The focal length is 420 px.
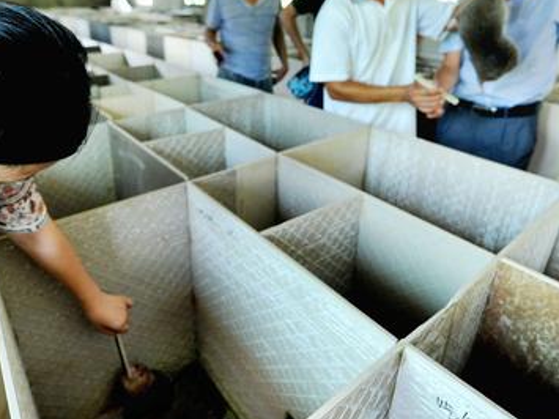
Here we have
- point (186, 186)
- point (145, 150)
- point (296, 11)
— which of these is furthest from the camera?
point (296, 11)

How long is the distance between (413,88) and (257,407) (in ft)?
3.62

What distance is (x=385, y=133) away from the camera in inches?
57.3

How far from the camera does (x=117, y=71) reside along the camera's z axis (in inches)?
112

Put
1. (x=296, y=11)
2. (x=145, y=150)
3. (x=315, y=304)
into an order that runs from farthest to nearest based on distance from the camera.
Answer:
(x=296, y=11)
(x=145, y=150)
(x=315, y=304)

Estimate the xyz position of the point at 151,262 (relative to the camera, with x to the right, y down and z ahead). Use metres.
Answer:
(-0.35, 0.14, 1.14)

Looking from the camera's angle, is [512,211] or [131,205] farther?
[512,211]

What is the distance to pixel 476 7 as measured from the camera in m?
1.51

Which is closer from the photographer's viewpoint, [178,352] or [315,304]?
[315,304]

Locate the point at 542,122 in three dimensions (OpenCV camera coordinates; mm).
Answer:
(1385, -472, 2261)

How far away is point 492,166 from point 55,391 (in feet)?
4.35

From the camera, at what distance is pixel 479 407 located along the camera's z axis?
1.93ft

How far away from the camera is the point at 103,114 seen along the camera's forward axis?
1.76 meters

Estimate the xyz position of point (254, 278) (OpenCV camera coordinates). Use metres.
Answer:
(-0.06, 0.15, 0.96)

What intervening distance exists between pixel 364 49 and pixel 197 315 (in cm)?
111

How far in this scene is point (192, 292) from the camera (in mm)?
1275

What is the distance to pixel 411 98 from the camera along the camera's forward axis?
145 centimetres

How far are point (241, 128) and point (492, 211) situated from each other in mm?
1131

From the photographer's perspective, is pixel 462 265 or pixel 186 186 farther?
pixel 186 186

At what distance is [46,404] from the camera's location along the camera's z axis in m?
1.11

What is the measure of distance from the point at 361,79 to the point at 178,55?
2.61 metres

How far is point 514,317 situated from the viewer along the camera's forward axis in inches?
35.2

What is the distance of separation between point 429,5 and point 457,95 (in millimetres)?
492
